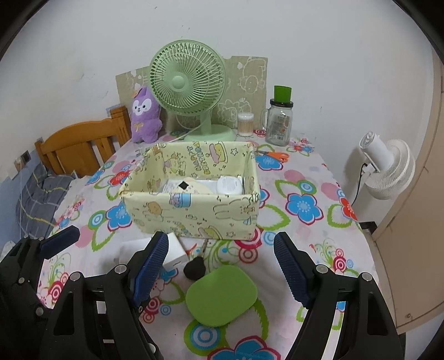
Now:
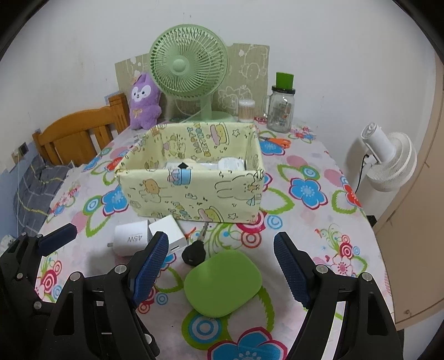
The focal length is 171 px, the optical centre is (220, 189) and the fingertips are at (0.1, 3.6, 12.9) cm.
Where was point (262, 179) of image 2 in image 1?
[258, 200]
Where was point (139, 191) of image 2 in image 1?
[143, 211]
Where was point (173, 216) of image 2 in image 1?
[175, 234]
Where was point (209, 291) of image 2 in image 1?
[209, 303]
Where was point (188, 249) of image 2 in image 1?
[189, 264]
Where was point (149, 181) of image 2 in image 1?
[152, 203]
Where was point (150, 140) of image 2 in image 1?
[152, 159]
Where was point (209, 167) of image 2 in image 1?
[209, 185]
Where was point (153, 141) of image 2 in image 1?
[154, 160]
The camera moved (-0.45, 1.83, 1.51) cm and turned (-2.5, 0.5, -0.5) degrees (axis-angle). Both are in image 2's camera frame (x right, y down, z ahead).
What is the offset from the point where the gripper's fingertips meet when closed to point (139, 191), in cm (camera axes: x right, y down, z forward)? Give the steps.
Match in image 1: (143, 211)
Lens distortion: too large to triangulate
Estimated depth ~ 20.8 cm
Right of the camera ~ -10.7 cm
Down from the camera ~ 0.2 cm
From the fingertips = (right, down, depth) - fingertips = (-10.7, 0.2, 20.8) - (0.1, 3.6, 12.9) = (-10.8, -3.4, 7.9) cm
Between the fingers? no
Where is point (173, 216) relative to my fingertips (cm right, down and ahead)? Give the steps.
Match in image 1: (175, 234)
Lens distortion: small
Corrected for the turn = (175, 234) rotated by (2.5, -0.5, 0.5) degrees = (174, 226)
Parallax in y = 226 - 216 = 10 px
Pixels from centre = 226 - 189 = 37 px
Depth = (focal length * move down - pixels from centre * move ahead) / parallax = (171 * 1.83 - 37 * 1.51) / 10 = (312.93 - 55.87) / 10 = 257.06 / 10 = 25.7 cm
Right of the camera ~ -7.4 cm
Down from the camera ~ 4.2 cm
From the fingertips = (right, down, depth) - fingertips = (-7.4, 4.2, 25.7) - (0.1, 3.6, 12.9) = (-7.5, 0.6, 12.8) cm
Between the fingers? no
